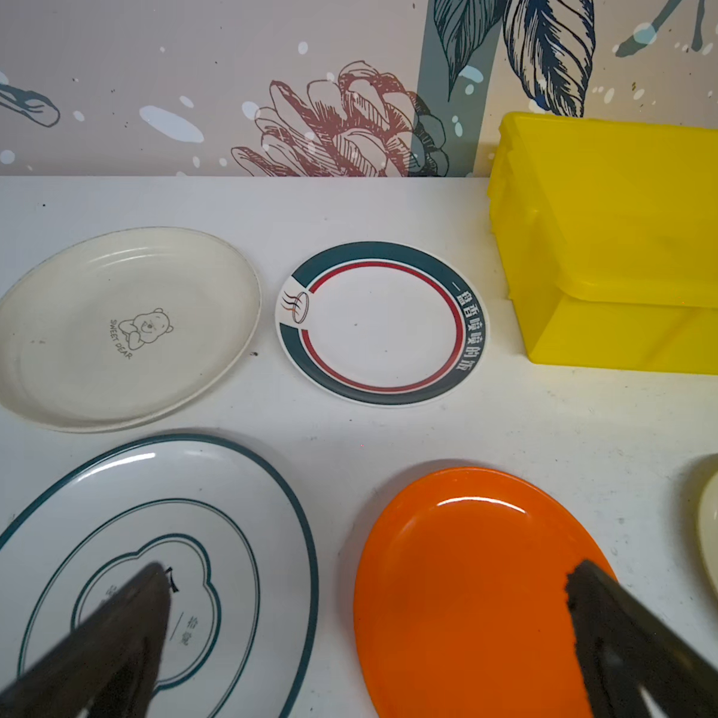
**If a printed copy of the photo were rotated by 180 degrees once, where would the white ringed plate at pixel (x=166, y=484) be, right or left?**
right

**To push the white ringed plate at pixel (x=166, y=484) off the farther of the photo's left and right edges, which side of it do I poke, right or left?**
left

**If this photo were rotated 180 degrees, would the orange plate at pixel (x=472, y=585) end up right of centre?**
no

